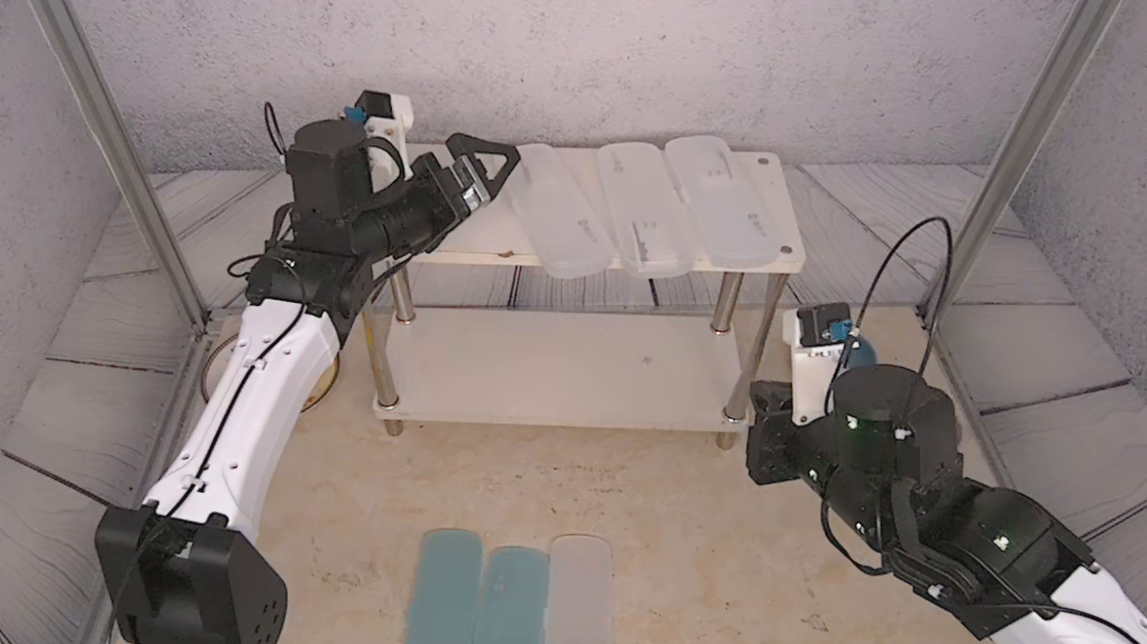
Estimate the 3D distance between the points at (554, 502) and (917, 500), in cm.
57.8
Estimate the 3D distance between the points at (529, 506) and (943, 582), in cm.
60.0
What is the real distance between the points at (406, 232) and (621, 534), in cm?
49.9
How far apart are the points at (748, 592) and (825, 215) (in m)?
0.567
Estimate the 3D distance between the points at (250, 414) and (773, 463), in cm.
39.8
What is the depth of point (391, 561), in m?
0.962
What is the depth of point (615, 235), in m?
0.800
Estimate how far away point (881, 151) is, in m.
1.065
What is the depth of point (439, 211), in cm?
69.7
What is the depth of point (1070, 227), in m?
0.971
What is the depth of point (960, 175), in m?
1.091
